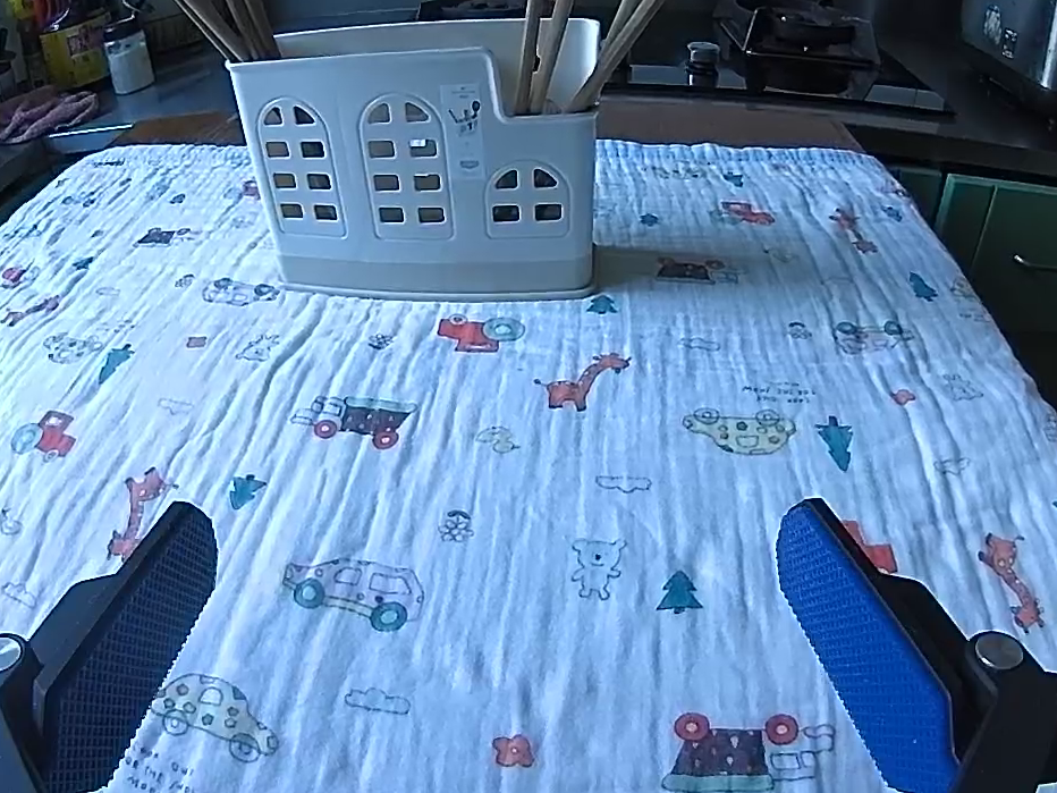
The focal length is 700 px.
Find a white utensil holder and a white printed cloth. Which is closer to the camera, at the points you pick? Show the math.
White utensil holder: pixel (402, 177), depth ≈ 35.2 cm
White printed cloth: pixel (496, 725), depth ≈ 19.5 cm
Comparison: 19.5 < 35.2
Answer: white printed cloth
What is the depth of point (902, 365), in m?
0.319
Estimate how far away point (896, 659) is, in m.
0.066
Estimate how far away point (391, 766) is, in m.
0.183
